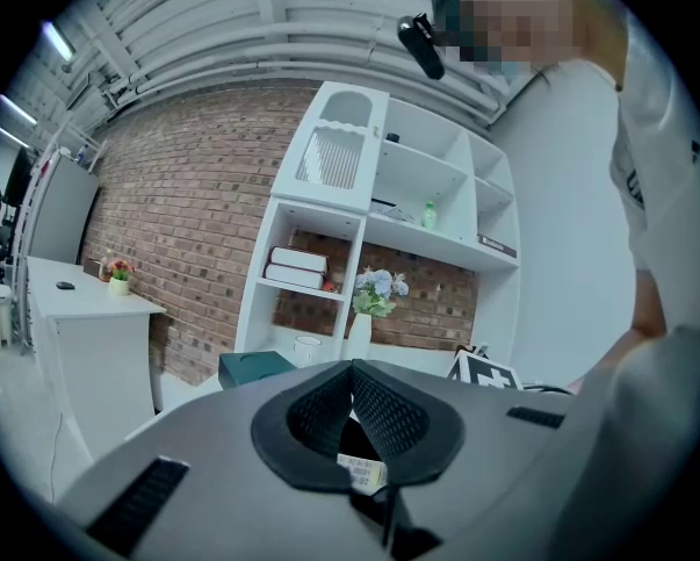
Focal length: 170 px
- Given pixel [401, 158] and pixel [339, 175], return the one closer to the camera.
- Pixel [339, 175].
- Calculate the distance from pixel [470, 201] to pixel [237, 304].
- 108.5 cm.
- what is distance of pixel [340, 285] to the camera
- 78.5 cm.
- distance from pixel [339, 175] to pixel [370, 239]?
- 29.3 cm.
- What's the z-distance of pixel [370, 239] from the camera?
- 70.8 cm.
